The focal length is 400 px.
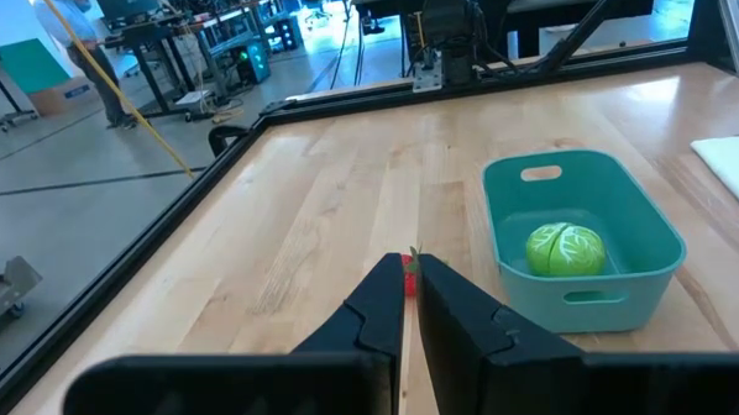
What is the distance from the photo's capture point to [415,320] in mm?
289

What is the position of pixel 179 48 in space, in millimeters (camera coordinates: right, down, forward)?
(-1916, -1604, 4033)

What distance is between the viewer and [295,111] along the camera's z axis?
28.80 inches

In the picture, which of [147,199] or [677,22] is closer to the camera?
[677,22]

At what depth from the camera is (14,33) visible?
4752 millimetres

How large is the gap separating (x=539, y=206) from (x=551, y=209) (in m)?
0.011

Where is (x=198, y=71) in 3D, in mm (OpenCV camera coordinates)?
(-1736, -1385, 4055)

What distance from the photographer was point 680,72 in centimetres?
56.3

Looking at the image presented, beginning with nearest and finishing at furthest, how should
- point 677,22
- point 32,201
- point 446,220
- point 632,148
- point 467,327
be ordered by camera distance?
point 467,327, point 446,220, point 632,148, point 677,22, point 32,201

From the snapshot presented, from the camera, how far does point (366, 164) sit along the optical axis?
1.722 feet

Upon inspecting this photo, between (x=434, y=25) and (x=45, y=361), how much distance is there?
0.615 meters

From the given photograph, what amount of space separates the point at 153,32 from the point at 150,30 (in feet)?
0.110

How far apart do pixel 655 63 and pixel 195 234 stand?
0.697 m

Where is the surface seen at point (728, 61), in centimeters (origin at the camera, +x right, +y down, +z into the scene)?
(49.8, -20.3, 54.1)

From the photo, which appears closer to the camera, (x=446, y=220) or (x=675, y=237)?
(x=675, y=237)

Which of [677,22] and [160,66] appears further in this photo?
[160,66]

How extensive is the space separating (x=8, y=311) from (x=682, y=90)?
2.478 meters

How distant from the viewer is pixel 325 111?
0.713 metres

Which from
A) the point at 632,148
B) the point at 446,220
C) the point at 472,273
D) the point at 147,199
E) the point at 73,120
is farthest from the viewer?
the point at 73,120

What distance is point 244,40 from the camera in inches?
166.69

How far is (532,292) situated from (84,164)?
4029 mm

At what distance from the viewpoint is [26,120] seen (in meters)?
5.318

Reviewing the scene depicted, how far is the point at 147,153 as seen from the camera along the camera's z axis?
328.5 centimetres
